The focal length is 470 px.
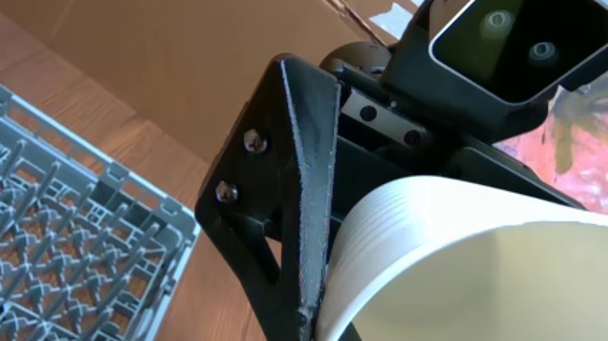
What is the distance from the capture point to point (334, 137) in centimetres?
11.8

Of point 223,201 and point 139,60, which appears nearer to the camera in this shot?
point 223,201

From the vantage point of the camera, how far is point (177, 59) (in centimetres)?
91.1

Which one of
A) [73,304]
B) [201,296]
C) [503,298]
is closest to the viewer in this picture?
[503,298]

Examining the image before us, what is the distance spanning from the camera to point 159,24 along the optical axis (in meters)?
0.880

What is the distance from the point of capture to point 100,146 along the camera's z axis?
835 millimetres

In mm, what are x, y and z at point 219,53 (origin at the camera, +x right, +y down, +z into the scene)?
(-164, -227, 902)

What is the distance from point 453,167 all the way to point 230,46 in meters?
0.791

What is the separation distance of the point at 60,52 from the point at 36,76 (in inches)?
4.03

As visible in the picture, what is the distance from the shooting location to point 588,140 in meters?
0.942

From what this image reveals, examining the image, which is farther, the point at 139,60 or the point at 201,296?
the point at 139,60

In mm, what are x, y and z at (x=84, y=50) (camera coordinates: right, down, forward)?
(-429, -236, 914)

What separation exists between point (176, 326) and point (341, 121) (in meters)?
0.619

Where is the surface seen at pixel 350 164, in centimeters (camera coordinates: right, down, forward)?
(1.8, -0.2, 17.8)

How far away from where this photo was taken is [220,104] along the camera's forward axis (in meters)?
0.955

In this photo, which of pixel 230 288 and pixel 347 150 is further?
pixel 230 288

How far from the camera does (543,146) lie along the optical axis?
0.956 metres

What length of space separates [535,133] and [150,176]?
2.536 ft

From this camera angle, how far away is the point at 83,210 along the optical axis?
0.703 metres

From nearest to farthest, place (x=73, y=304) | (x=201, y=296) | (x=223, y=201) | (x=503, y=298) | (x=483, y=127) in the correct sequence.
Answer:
1. (x=503, y=298)
2. (x=223, y=201)
3. (x=483, y=127)
4. (x=73, y=304)
5. (x=201, y=296)

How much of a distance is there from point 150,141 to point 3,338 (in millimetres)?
474

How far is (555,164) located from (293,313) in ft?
3.414

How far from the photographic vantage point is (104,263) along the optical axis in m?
0.673
